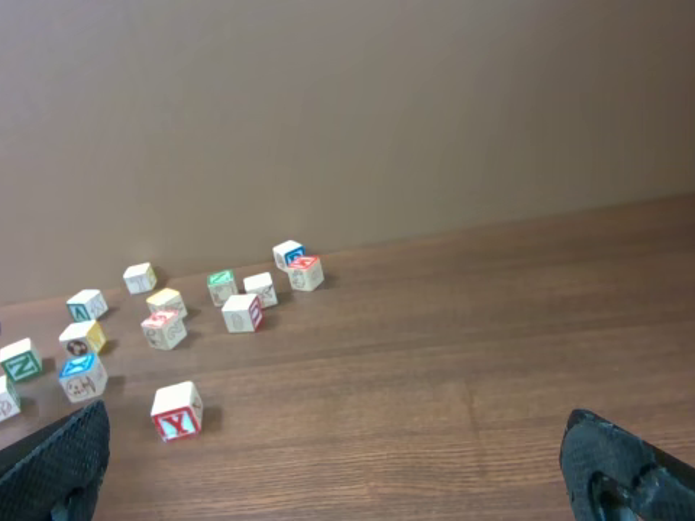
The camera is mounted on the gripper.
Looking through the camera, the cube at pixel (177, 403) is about 0.366 metres away.
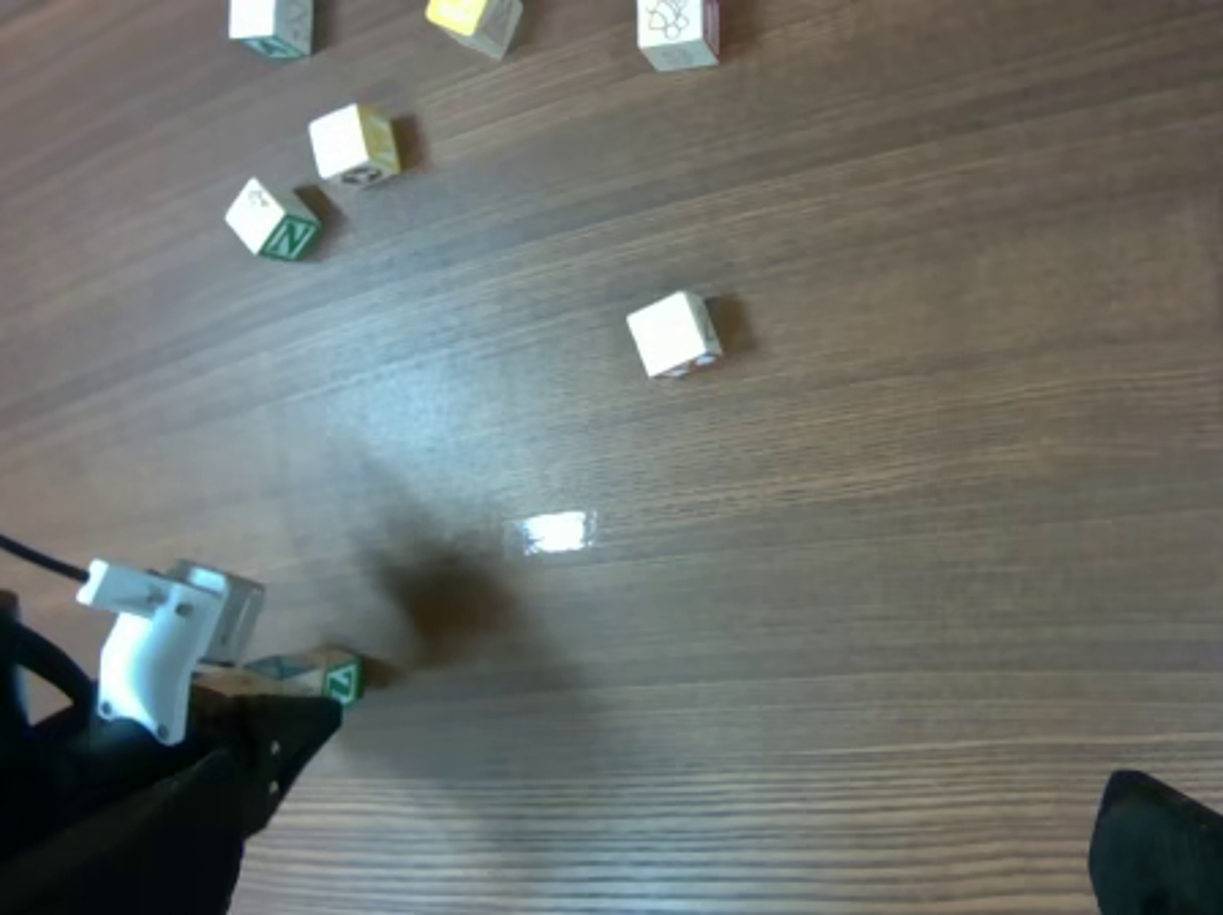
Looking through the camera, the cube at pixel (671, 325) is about 0.404 metres away.
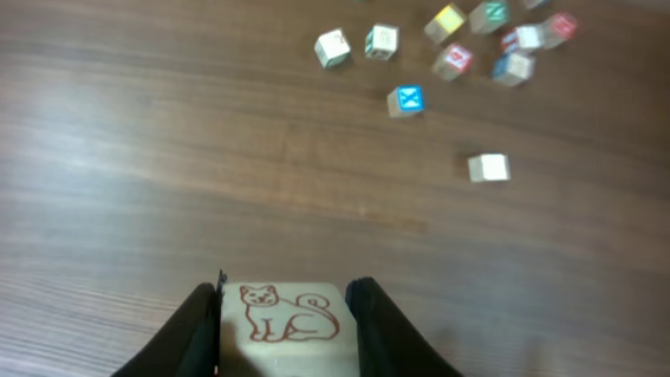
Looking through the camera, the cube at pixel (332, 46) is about 0.456 metres away.
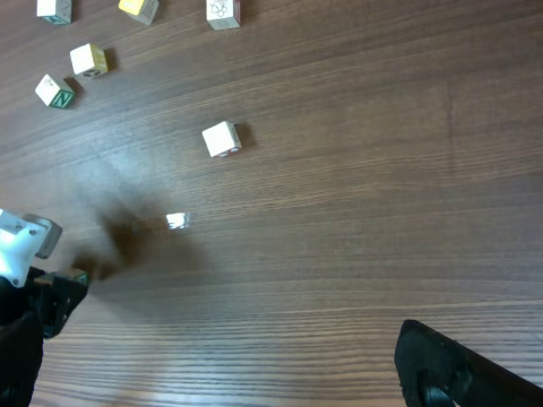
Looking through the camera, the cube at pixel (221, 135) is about 0.403 metres away.
